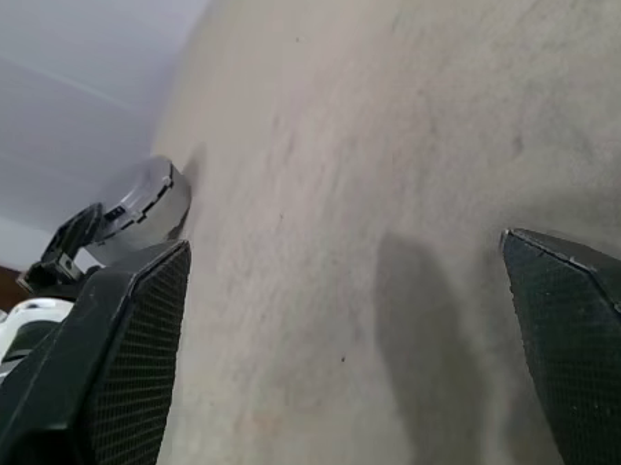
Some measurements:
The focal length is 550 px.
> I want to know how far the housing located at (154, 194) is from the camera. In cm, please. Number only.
35.9
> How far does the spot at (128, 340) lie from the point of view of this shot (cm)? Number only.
6.9
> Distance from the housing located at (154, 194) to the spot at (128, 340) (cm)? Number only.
30.3
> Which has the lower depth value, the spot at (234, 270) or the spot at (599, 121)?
spot at (599, 121)
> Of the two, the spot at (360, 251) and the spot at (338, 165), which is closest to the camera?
spot at (360, 251)
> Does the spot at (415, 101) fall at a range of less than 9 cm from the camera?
no
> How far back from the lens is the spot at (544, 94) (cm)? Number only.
12.0
